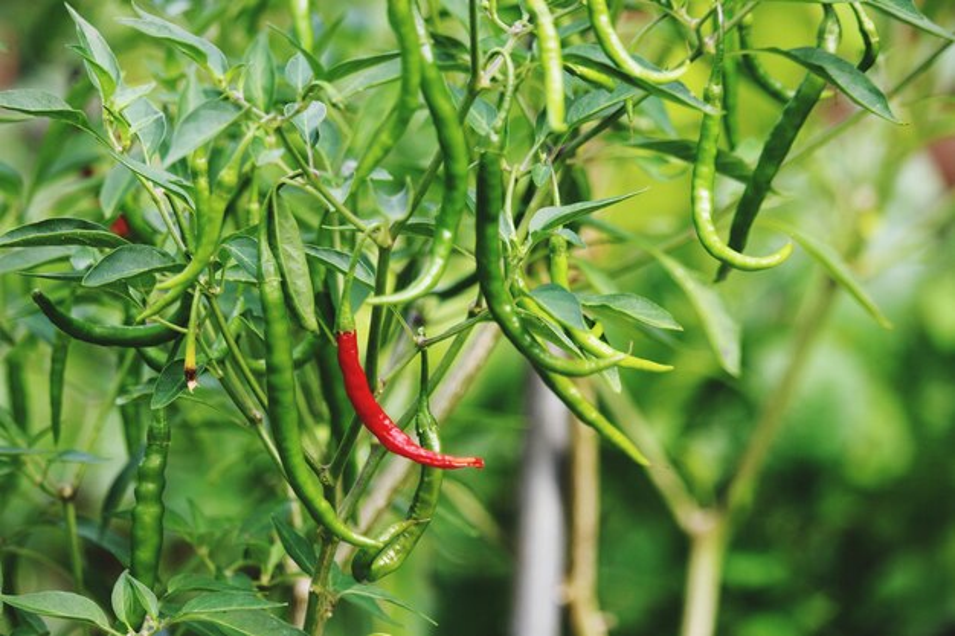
Q: What distance separates the red chili pepper @ <382, 417> from the surface at <145, 543> in centimetres?
A: ~10.5 cm
Q: Is the surface at <284, 279> out past 74 cm from the camera?
A: No
Q: Depth reading at the green chili pepper @ <287, 400> in centimetres?
A: ~59.9 cm
Q: Estimate, in the real 3D scene, the distance from the green chili pepper @ <287, 400> to the surface at <153, 478>. Use centimetres.
A: ~7.5 cm
Q: Give an estimate of the distance between the surface at <157, 435> and the surface at <284, 279>. Use centimetres.
A: ~9.5 cm
Q: From the camera's point of view, is the red chili pepper @ <382, 417> more than 25 cm away?
A: Yes
Q: What's the z-distance of the surface at <145, 543> from the camera in centimetres?
A: ~64.5 cm
